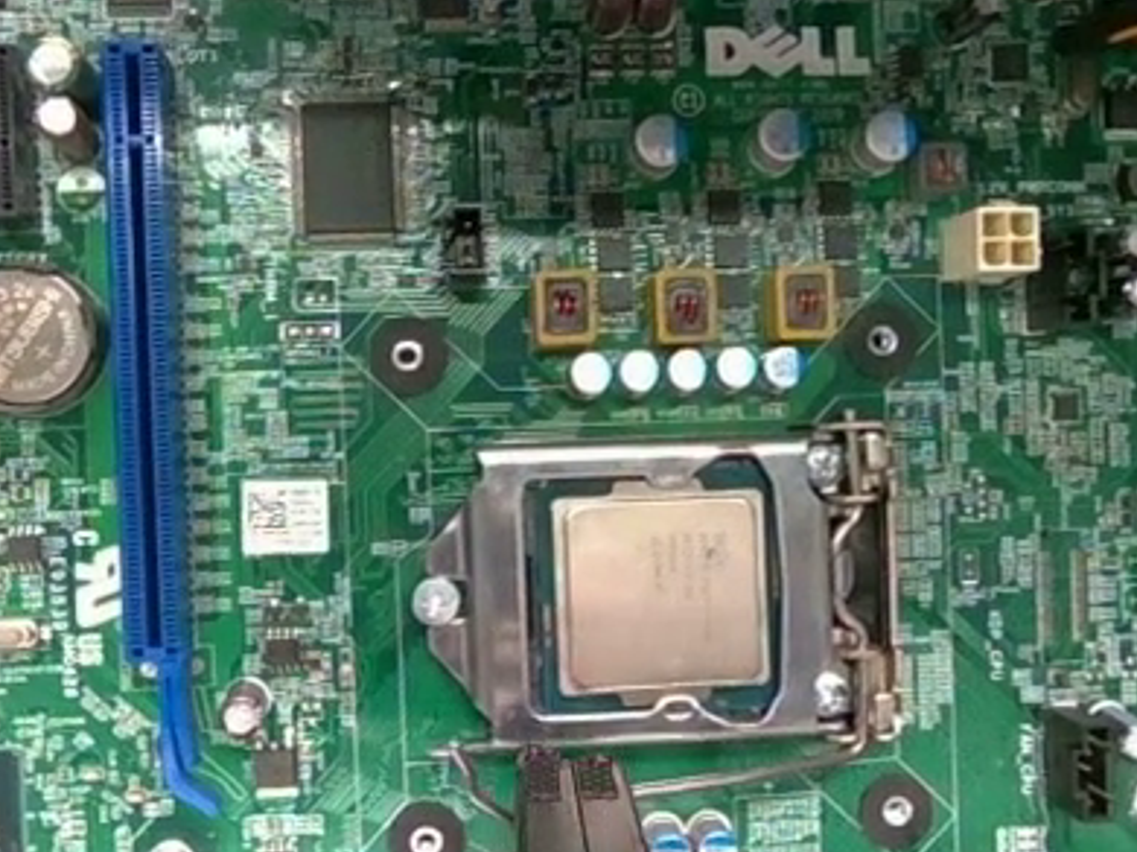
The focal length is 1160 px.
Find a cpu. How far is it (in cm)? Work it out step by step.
Location: (663, 590)
Edge pixels: (554, 593), (767, 585)
Span in pixels = √((767 - 554)² + (593 - 585)²) = 213 px
Actual span ≈ 3.3 cm
Depth = focal length × actual span / span in pixels = 1160 × 3.3 / 213 = 18.0 cm
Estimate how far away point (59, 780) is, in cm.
17.5
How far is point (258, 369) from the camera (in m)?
0.177
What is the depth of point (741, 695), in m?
0.179
